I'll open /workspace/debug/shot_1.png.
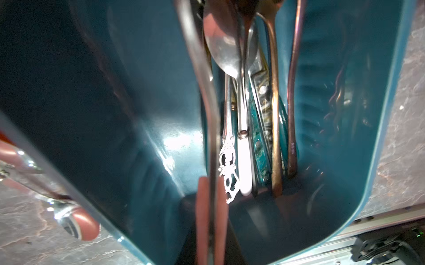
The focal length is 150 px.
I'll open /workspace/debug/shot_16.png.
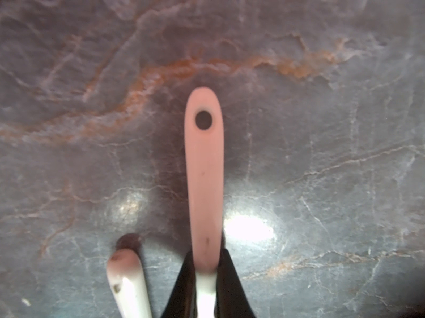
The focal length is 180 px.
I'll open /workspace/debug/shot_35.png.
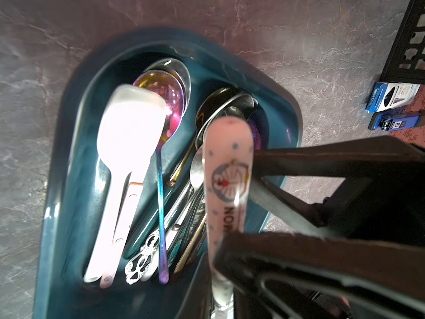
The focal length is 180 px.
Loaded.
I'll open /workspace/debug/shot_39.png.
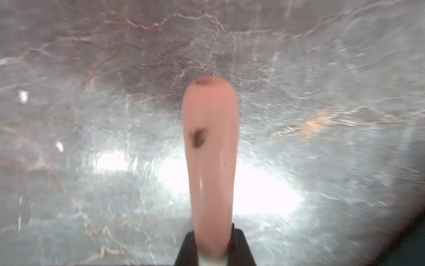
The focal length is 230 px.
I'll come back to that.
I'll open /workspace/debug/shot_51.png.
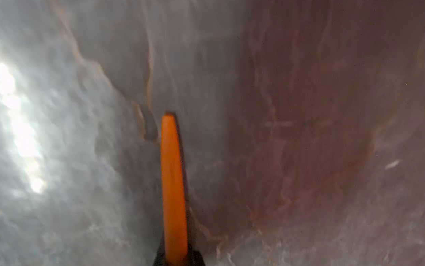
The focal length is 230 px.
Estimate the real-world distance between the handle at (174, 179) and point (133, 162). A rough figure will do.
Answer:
13 mm
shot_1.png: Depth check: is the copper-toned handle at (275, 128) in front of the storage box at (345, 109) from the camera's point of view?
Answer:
No
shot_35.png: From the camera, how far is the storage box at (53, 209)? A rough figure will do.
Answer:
84 mm
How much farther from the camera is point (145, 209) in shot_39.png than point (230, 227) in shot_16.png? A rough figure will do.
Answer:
58 mm
